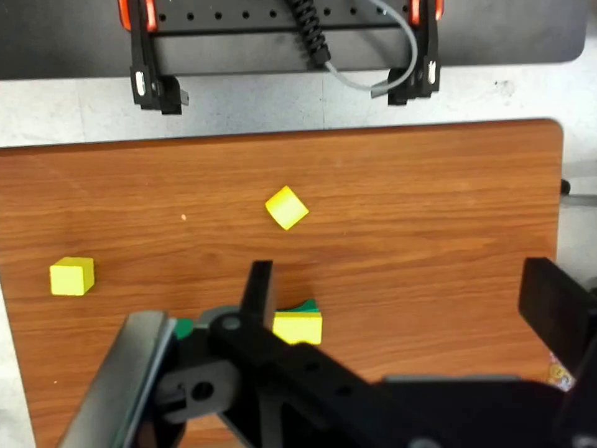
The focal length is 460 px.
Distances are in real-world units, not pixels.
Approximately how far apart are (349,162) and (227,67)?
6.01 inches

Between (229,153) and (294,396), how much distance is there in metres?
0.39

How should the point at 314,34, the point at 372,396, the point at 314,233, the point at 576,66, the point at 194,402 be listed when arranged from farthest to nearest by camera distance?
the point at 576,66, the point at 314,233, the point at 314,34, the point at 194,402, the point at 372,396

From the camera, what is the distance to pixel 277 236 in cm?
48.1

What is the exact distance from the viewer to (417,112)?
4.024 feet

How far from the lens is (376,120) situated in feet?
3.88

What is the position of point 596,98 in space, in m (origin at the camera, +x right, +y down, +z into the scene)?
(0.848, -0.359, 1.258)

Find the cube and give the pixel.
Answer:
(70, 278)

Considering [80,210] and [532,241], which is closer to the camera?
[80,210]

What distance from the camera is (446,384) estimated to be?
93mm

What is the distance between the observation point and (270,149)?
45.5 cm

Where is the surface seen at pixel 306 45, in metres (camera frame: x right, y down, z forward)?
(0.008, -0.173, 0.444)

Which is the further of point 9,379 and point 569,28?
point 9,379

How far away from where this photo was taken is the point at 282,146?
1.493 ft

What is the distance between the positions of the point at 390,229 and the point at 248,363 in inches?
15.89

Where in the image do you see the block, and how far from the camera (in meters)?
[298,328], 0.463 meters

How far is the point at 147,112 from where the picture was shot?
1133 millimetres

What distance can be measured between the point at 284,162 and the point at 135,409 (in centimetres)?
38.6

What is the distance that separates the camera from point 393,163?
46.8 cm
